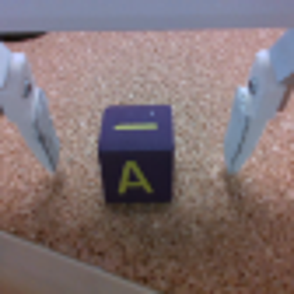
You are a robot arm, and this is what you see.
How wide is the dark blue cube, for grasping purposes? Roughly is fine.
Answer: 0.03 metres wide.
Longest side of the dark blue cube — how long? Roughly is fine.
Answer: 0.05 metres end to end.
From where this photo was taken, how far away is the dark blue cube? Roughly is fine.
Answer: About 0.16 metres from the camera.
